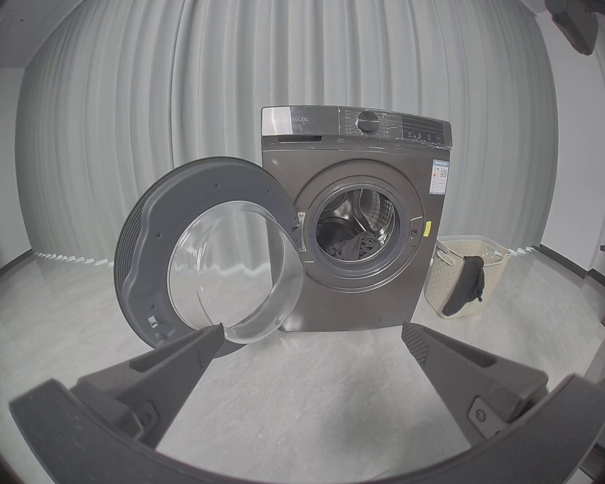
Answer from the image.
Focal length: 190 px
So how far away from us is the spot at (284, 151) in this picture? Around 49.0 cm
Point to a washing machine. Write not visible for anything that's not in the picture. (356, 220)
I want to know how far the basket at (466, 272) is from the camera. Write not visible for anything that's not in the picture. Around 62.2 cm
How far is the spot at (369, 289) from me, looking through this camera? Around 68.0 cm
